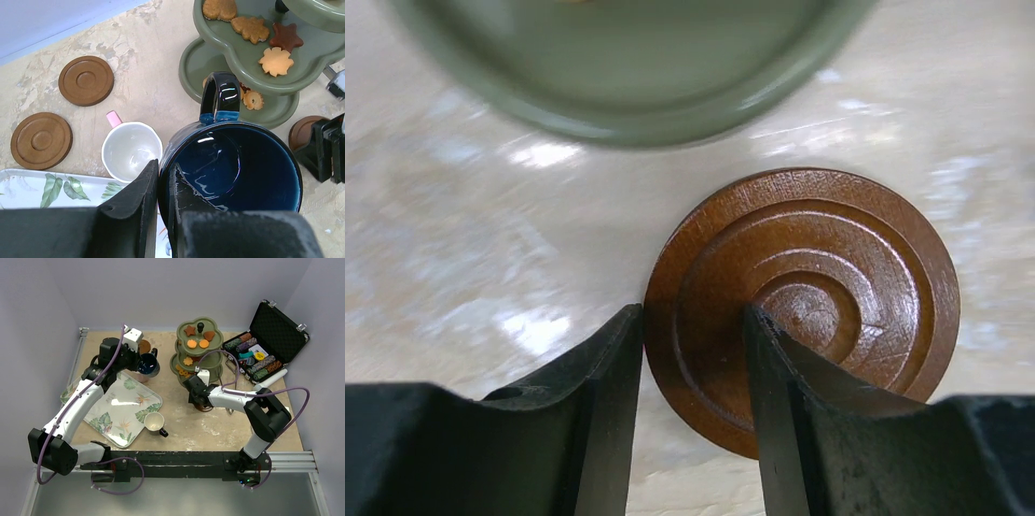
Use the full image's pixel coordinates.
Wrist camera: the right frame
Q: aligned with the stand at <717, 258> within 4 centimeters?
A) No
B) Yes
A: B
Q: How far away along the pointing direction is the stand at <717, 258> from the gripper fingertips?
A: 1.4 centimeters
